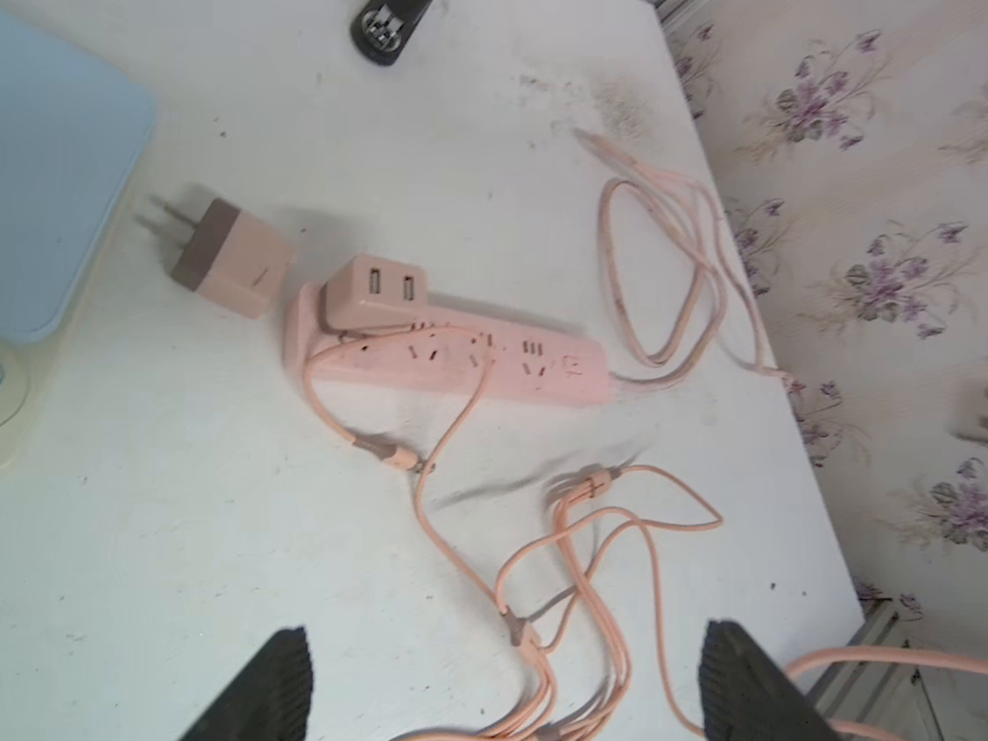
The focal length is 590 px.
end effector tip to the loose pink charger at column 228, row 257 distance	25.0 cm.
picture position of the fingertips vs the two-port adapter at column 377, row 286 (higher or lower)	Lower.
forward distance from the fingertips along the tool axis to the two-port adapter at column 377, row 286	19.7 cm.
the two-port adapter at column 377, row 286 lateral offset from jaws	6.4 cm left.
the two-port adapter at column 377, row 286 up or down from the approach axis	Down.
